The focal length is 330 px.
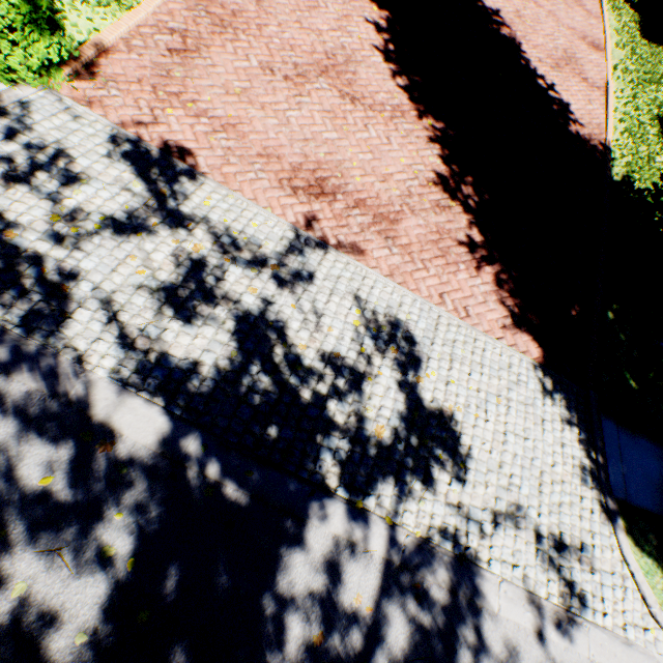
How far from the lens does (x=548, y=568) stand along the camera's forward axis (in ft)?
14.0

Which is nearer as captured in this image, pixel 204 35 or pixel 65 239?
pixel 65 239

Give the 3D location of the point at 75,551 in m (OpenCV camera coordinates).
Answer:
(-2.29, 1.96, 2.96)

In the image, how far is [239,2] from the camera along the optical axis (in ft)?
21.4

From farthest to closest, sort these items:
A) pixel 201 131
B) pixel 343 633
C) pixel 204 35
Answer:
pixel 204 35, pixel 201 131, pixel 343 633

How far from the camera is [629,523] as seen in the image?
489 centimetres

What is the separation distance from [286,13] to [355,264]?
5.76 meters

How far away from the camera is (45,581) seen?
2.82 meters

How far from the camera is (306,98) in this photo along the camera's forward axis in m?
6.21

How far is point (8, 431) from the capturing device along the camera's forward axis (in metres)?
3.14

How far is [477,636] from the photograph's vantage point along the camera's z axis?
3.70 m

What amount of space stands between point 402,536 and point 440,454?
1.12 meters

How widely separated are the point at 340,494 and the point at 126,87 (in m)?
6.80

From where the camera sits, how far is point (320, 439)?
4.00 metres

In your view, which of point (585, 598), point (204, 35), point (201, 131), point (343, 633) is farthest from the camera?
point (204, 35)

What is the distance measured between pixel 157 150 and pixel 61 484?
457 centimetres

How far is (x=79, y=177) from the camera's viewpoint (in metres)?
4.37

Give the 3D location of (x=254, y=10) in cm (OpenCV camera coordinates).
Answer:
(-153, -635, 656)

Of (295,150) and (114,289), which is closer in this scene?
(114,289)

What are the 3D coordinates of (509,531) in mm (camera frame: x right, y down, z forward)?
(2307, 2603, 4305)

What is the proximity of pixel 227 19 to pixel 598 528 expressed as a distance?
10611 mm

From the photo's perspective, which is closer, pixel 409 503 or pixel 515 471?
pixel 409 503

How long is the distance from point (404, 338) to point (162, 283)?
3414mm
